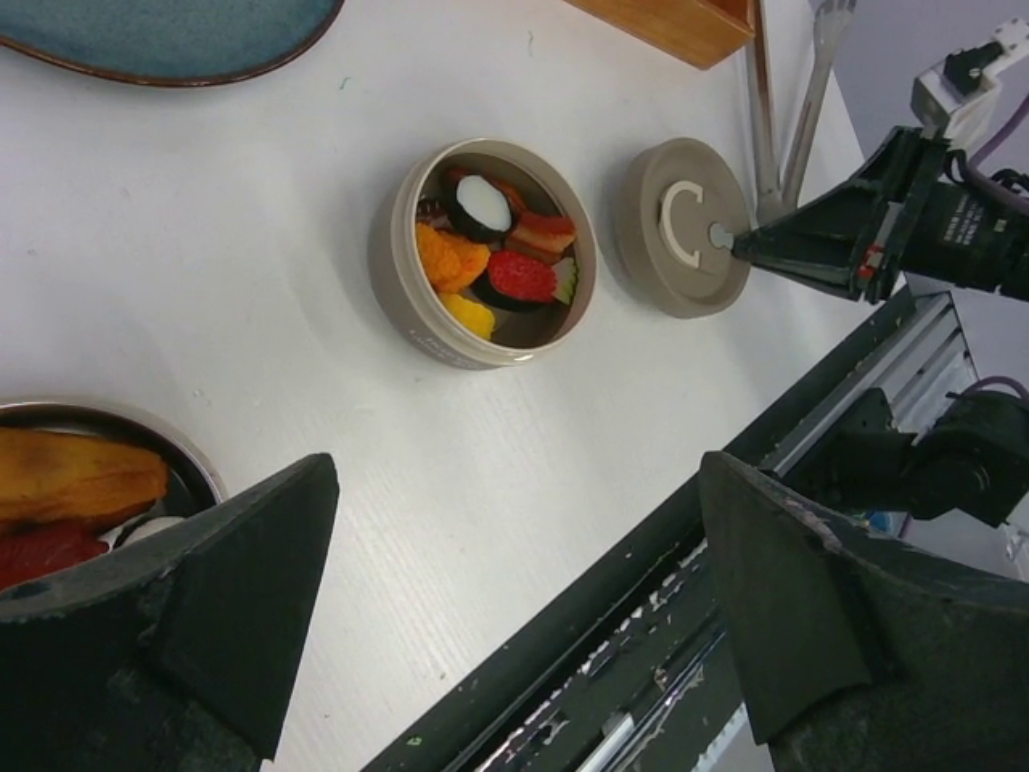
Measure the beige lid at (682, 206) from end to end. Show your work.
Real size ~ 11.4 cm
Endpoints: (682, 139), (682, 317)
Size in pixels = 317 - 139 = 178 px
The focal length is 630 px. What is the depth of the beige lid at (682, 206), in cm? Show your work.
Distance from the camera = focal length * real size / size in pixels = 630 * 11.4 / 178 = 40.3 cm
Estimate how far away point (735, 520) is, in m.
0.123
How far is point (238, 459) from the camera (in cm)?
28.0
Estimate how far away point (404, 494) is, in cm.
32.1
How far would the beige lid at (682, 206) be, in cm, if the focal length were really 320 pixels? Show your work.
Distance from the camera = focal length * real size / size in pixels = 320 * 11.4 / 178 = 20.5 cm
